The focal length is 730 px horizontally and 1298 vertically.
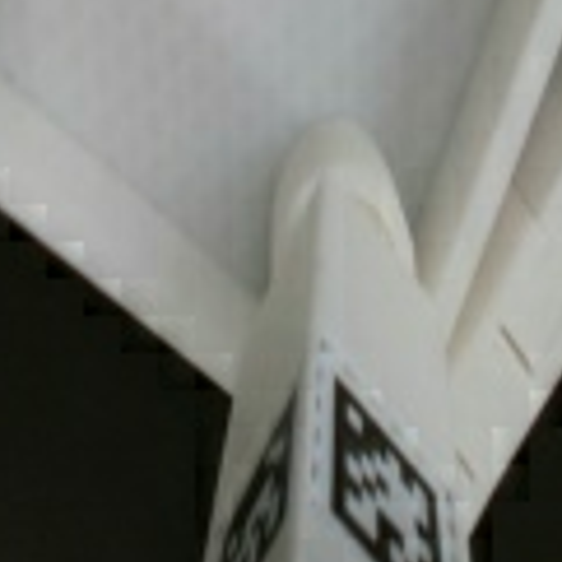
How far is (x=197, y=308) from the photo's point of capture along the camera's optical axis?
176 millimetres

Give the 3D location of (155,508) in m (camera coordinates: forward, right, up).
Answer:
(0.213, -0.036, -0.037)

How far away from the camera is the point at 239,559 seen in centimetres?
10.7

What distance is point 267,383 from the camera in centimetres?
13.1

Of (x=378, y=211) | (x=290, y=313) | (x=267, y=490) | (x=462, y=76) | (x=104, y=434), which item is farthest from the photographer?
(x=104, y=434)

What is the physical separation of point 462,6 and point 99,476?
0.122 m

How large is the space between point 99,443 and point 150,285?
5.0cm

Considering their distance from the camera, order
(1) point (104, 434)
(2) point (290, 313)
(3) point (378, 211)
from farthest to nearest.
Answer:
(1) point (104, 434) > (3) point (378, 211) > (2) point (290, 313)

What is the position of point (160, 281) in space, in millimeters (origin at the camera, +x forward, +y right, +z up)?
(173, -28, 0)

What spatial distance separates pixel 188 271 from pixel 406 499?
8.7 centimetres

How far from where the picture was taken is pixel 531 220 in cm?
16.7

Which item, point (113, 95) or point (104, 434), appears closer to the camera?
point (113, 95)

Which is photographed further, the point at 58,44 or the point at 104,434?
the point at 104,434

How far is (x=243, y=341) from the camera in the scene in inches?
7.09

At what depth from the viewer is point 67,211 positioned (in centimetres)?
16.7

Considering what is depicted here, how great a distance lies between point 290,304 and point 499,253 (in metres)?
0.062

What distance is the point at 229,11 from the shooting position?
181mm

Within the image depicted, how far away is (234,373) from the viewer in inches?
6.82

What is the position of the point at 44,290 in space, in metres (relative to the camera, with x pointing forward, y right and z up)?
(0.198, -0.063, -0.001)

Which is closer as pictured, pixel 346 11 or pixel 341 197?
pixel 341 197

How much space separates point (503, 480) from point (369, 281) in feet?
0.311

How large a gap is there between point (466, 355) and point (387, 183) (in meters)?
0.030

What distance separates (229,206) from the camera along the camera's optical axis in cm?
19.2
